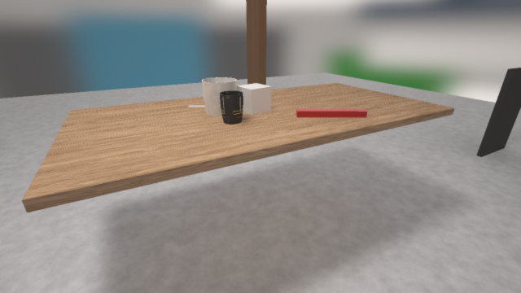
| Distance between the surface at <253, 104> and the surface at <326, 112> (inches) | 10.4 inches |
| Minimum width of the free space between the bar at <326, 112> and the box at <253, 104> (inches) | 4.2 inches |
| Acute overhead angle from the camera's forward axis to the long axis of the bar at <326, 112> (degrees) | 90° |
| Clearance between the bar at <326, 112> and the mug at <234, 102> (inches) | 7.8 inches |
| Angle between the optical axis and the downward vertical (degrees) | 67° |
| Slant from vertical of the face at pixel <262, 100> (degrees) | 0° |
